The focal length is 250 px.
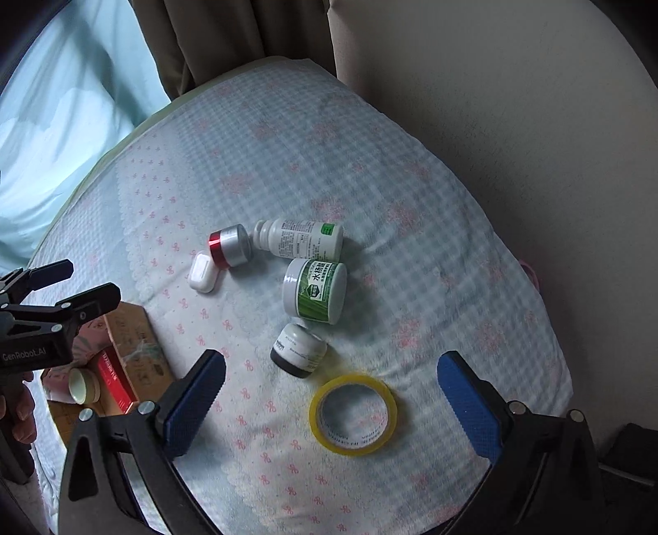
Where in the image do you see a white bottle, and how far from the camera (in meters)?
(300, 238), 0.286 meters

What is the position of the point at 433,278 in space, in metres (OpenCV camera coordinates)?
(0.133, -0.003, 0.307)

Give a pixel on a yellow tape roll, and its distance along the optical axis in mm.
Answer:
(353, 414), 274 mm

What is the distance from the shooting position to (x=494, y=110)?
29.4 centimetres

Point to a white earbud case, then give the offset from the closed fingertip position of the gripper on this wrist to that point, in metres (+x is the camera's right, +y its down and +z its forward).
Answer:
(203, 272), offset (-0.174, -0.049, 0.186)

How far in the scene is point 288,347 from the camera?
257mm

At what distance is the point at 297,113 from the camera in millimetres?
387

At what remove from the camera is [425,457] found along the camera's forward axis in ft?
0.816

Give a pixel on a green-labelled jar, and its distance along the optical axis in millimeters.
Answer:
(315, 290), 253 millimeters

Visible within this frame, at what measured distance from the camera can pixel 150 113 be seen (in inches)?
22.73

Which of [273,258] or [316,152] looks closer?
[273,258]

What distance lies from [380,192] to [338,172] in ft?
0.227

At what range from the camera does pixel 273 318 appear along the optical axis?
313mm

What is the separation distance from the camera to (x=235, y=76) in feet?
1.434

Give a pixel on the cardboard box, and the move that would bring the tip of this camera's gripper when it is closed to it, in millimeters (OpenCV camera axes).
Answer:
[131,341], offset (-264, 43, 122)

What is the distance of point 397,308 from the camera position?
0.302 meters

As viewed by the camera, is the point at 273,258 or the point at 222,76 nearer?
the point at 273,258

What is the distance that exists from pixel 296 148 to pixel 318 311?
269 millimetres

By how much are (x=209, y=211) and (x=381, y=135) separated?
306 mm

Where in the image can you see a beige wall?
[513,103]

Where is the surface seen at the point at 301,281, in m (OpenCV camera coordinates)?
(-0.029, 0.000, 0.258)

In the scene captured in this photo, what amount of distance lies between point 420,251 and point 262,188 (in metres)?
0.243

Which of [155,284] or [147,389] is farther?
[155,284]
